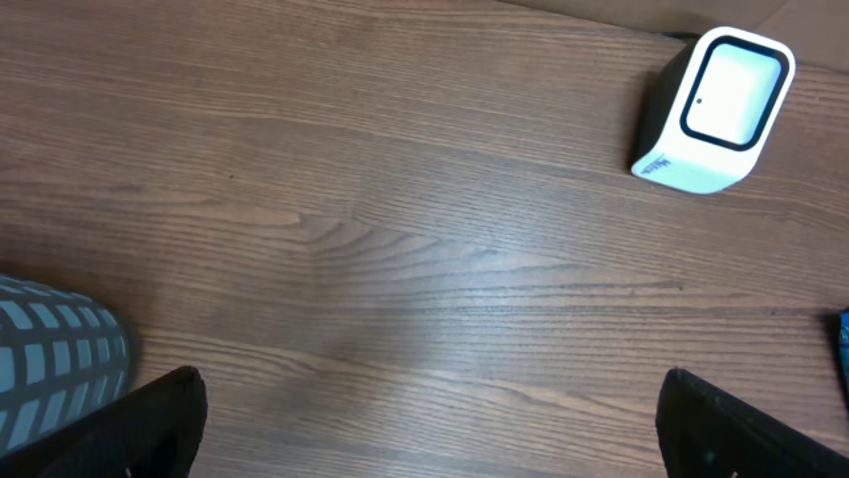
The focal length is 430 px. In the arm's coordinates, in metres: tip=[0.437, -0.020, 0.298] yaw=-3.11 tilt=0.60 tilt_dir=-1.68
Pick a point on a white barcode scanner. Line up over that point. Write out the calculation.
White barcode scanner: pixel (723, 84)
Going straight down, the gripper lands at: (392, 323)
Gap right in the image: about 0.272 m
Gap up in the image: about 0.205 m
Image right, in the arm's axes = (cos(yaw), sin(yaw)) = (cos(-3.11), sin(-3.11)) = (-1.000, -0.032)
Image up, in the arm's axes = (-sin(yaw), cos(yaw)) = (0.032, -1.000)
Move = gap right * image right + gap up * image up = 0.272 * (-1.000, -0.032) + 0.205 * (0.032, -1.000) = (-0.265, -0.214) m
Target = tip + move = (0.437, -0.020) + (-0.265, -0.214) = (0.172, -0.234) m
Distance to move = sqrt((-0.265)^2 + (-0.214)^2) = 0.341 m
Already lined up (within 0.02 m)? 0.341 >= 0.02, so no
